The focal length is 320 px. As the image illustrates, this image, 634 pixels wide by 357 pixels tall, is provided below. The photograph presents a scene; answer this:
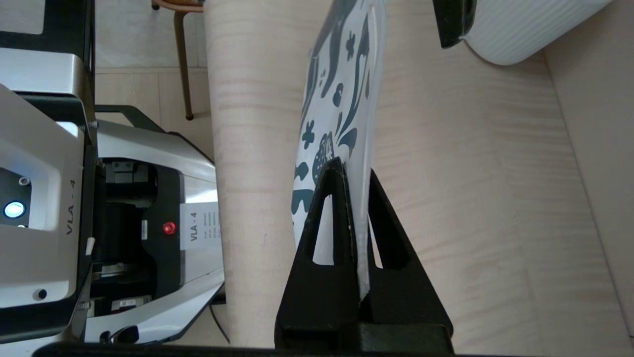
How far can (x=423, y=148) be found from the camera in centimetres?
29.0

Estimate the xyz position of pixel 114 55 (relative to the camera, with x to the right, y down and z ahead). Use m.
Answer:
(-0.721, -0.434, 1.092)

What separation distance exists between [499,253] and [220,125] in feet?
0.86

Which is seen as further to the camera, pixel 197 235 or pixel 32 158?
pixel 197 235

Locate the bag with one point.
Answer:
[342, 89]

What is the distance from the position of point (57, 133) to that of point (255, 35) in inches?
9.12

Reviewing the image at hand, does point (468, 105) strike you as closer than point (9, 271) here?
No

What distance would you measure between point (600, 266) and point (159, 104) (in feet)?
3.89

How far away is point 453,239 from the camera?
0.27 metres

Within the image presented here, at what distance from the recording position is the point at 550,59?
354 mm

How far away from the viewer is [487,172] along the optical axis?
0.30 meters

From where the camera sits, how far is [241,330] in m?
0.22

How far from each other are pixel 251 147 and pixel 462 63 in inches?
9.22

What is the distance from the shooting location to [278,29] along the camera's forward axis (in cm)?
28.4

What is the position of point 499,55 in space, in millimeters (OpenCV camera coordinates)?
(180, -127, 322)

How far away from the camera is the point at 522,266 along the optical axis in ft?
0.92

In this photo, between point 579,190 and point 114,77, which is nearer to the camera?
point 579,190

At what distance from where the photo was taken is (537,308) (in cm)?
27.2
